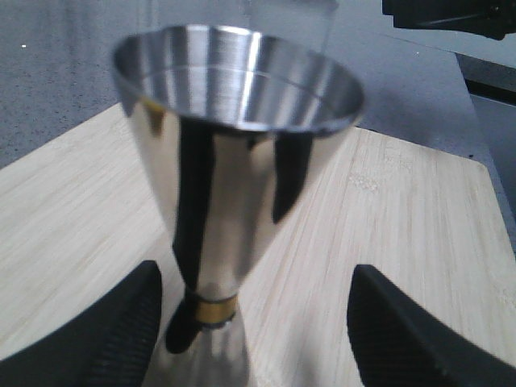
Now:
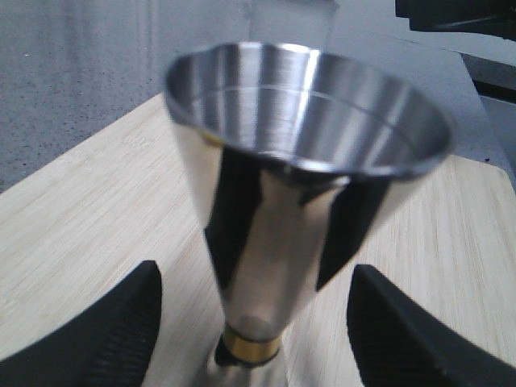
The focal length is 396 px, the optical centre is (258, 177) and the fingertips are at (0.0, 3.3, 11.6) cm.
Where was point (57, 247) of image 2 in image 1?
[43, 225]
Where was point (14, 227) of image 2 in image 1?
[2, 206]
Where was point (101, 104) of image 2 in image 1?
[94, 94]
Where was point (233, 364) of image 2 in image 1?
[196, 331]
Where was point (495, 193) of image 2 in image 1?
[473, 186]
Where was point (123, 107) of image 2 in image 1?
[115, 98]
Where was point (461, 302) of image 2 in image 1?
[429, 287]
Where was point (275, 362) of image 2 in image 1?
[234, 324]
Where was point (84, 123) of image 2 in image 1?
[76, 112]
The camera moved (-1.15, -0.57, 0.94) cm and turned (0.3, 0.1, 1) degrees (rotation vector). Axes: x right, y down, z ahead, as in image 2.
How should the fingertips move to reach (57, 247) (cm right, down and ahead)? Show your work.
Match in image 1: (43, 225)
Lens distortion: small
Corrected for the turn = (43, 225) rotated by (-0.3, -0.1, -1) degrees = (43, 231)
Disparity in y = 231 - 247 = -16 px
Pixels from centre = 231 - 177 = 54 px
Depth = (focal length * move down - pixels from centre * move ahead) / disparity = (396 * (-0.57) - 54 * 0.94) / (-16) = (-225.72 - 50.76) / (-16) = -276.48 / (-16) = 17.3 cm
Right of the camera = (x - centre x) * depth / focal length = (57 - 258) * 17.3 / 396 = -8.8 cm
Down from the camera = (y - centre y) * depth / focal length = (247 - 177) * 17.3 / 396 = 3.1 cm
From the fingertips = (right, down, depth) - fingertips = (-8.8, 3.1, 17.3) - (0.0, 3.3, 11.6) = (-8.8, -0.2, 5.7) cm
Between the fingers? no
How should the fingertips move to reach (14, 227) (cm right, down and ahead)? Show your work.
Match in image 1: (2, 206)
Lens distortion: small
Corrected for the turn = (2, 206) rotated by (-0.3, -0.1, -1) degrees = (1, 213)
Disparity in y = 213 - 227 = -14 px
Pixels from centre = 213 - 177 = 36 px
Depth = (focal length * move down - pixels from centre * move ahead) / disparity = (396 * (-0.57) - 36 * 0.94) / (-14) = (-225.72 - 33.84) / (-14) = -259.56 / (-14) = 18.5 cm
Right of the camera: about -11.2 cm
Down from the camera: about 2.3 cm
From the fingertips = (right, down, depth) - fingertips = (-11.2, 2.3, 18.5) - (0.0, 3.3, 11.6) = (-11.2, -1.0, 6.9) cm
Between the fingers? no
